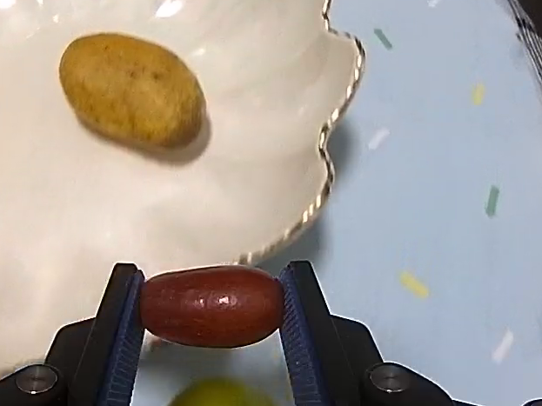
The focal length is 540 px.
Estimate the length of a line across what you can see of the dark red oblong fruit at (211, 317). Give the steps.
Actual span: about 1.8 cm
Edge pixels: (211, 267), (211, 348)
Span in the image = 348 - 267 = 81 px
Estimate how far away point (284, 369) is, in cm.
20.1
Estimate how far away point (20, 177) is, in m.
0.250
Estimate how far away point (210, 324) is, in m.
0.108
